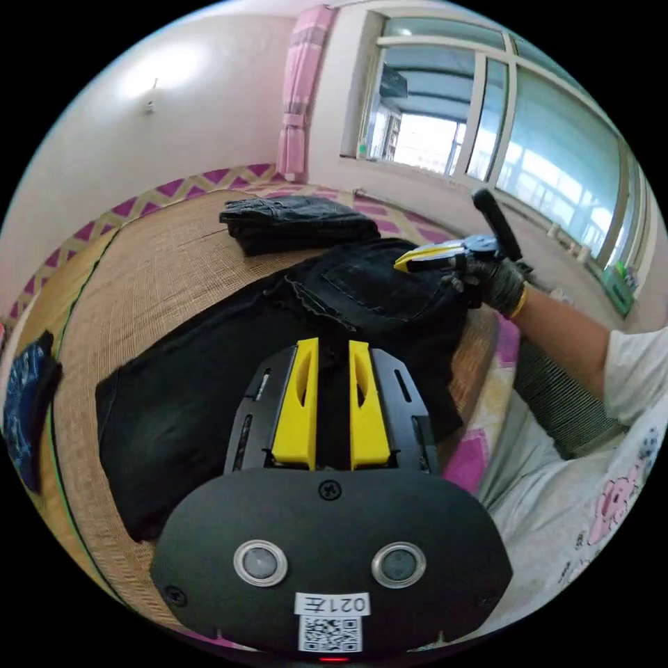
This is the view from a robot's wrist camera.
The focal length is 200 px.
How far do you reckon the spot at (262, 215) is from the spot at (305, 255), in centimetres?
13.6 cm.
Give me the depth of the spot at (179, 447). Use centimetres.
13.1 cm.
Can you measure the spot at (376, 227) to the spot at (265, 349), in centimetres?
45.9 cm.
In this photo, does the spot at (265, 349) lie less than 10 cm from the point the shot was taken from?
Nope.
Depth of the spot at (376, 227) from the viewer, in centimetres?
48.7 cm.
Range to the spot at (216, 273), in centimetres?
34.7 cm.
What's the depth of the spot at (262, 215) in this frame, in centimetres?
36.5 cm.
What's the distance between the spot at (179, 447) and the spot at (216, 273), in centimetres?
33.8 cm.
